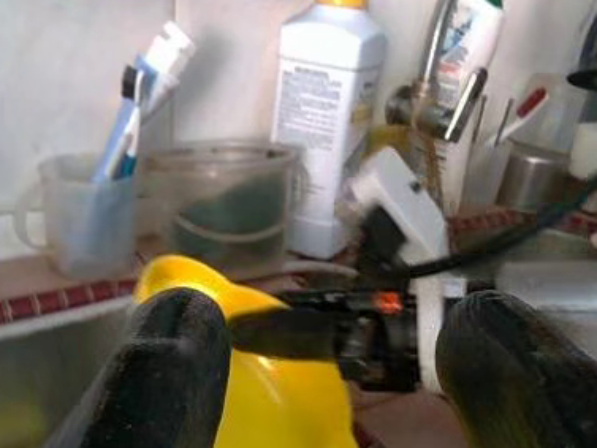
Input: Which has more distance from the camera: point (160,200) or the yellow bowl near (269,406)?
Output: Point (160,200) sits farther back.
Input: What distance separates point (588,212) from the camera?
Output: Around 0.795 metres.
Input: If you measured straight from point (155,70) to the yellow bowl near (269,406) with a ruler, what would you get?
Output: 0.240 metres or so.
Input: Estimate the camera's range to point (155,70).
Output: I'd say 0.437 metres.
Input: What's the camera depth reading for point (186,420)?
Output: It's roughly 0.069 metres from the lens.
